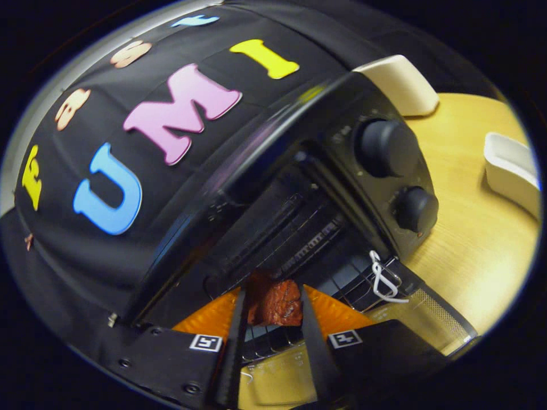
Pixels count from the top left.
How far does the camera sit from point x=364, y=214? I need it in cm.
10.5 cm
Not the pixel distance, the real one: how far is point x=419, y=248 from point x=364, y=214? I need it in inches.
4.5 in
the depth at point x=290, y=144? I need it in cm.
7.7 cm
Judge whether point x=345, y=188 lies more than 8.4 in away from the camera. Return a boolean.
False
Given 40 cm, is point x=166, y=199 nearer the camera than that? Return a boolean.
False
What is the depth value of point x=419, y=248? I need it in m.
0.145 m
